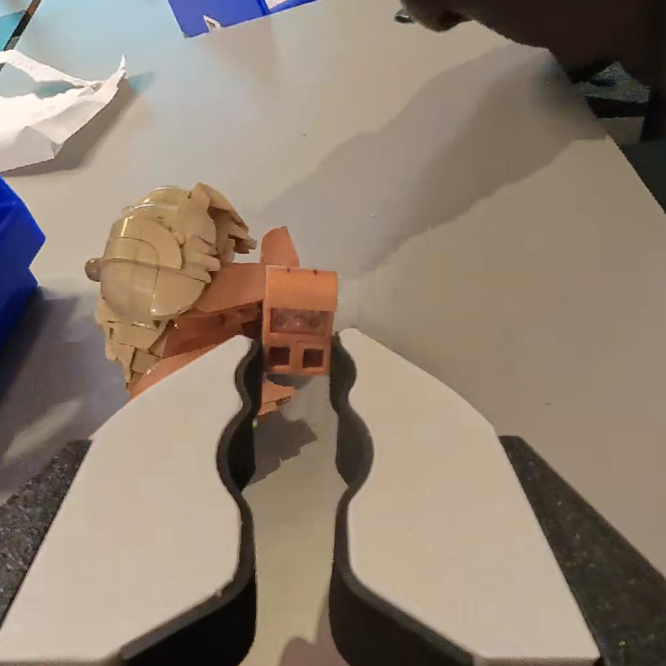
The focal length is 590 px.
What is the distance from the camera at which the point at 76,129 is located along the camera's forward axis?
0.457m

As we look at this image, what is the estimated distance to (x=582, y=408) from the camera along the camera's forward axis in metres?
0.217

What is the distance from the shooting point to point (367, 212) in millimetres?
319

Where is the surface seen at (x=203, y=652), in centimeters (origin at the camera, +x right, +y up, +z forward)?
(-1.6, -3.9, 6.6)

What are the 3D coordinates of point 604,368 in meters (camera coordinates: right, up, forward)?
(0.101, -0.016, 0.227)

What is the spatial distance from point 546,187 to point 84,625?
293 mm

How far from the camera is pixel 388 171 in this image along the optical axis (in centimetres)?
34.0

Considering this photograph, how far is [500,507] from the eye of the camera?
0.267 feet

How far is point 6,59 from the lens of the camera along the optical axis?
0.499 metres

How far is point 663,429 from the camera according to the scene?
206 millimetres

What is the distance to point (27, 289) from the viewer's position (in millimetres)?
319

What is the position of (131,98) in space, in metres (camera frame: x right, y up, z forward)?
(-0.162, 0.181, 0.474)

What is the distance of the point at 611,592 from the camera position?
2.74 inches
